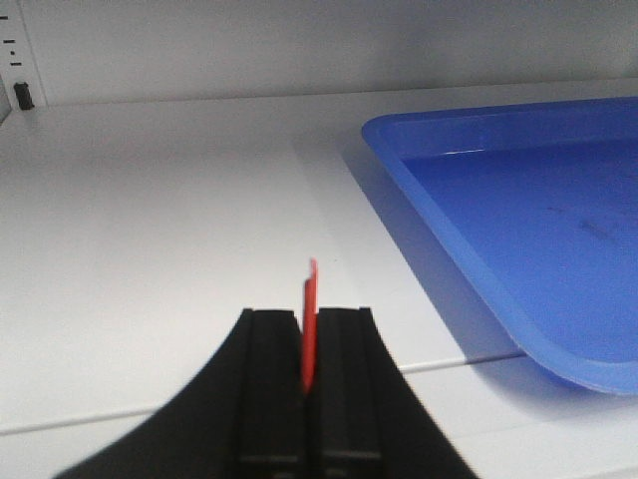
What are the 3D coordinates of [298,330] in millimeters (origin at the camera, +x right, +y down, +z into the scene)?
(-2, 25, 109)

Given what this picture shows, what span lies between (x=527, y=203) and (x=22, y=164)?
0.37 metres

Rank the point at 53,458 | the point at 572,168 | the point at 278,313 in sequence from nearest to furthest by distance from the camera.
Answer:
the point at 278,313 → the point at 53,458 → the point at 572,168

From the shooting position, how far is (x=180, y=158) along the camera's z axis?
15.39 inches

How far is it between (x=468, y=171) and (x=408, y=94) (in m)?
0.18

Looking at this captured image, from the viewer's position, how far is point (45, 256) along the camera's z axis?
28.5cm

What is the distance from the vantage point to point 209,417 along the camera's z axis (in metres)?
0.08

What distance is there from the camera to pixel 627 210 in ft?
1.10

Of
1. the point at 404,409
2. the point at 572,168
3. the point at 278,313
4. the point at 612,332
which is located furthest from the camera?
the point at 572,168

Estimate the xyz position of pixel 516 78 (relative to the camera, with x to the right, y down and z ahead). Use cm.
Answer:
(24.0, -15.9, 56.6)

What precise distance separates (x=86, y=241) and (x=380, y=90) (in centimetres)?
35.9

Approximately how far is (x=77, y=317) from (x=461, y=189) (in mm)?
258

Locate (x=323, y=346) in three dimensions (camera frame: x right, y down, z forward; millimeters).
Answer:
(3, 27, 101)

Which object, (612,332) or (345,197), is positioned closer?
(612,332)

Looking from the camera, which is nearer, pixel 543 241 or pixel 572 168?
pixel 543 241

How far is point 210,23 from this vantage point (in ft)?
1.53

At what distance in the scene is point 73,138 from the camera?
0.42 metres

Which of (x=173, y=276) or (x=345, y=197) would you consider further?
(x=345, y=197)

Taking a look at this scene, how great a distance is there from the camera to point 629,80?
57.1 cm

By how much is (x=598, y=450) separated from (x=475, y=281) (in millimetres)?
80

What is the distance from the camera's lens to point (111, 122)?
44.4 cm

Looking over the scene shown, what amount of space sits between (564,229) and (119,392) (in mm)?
274

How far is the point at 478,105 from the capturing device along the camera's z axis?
0.50 meters
